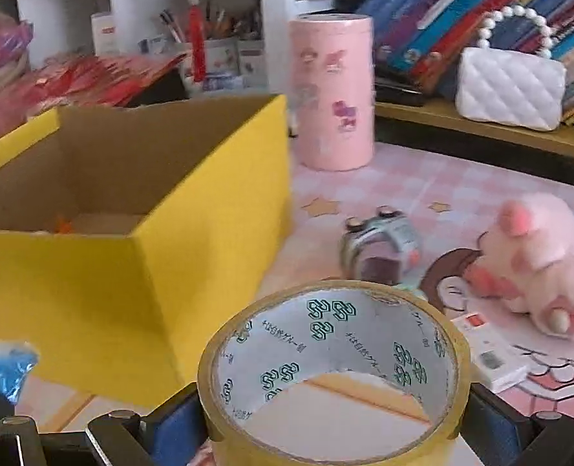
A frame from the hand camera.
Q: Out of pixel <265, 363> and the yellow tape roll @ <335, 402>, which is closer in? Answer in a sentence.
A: Pixel <265, 363> is nearer.
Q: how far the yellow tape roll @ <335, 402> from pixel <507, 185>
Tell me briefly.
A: About 0.327 metres.
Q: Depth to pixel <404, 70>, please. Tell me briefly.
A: Depth: 0.599 metres.
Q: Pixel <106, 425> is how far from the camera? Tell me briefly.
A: Roughly 0.084 metres.
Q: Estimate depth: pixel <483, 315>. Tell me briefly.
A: Looks like 0.280 metres.
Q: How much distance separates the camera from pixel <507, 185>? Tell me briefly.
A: About 0.464 metres.
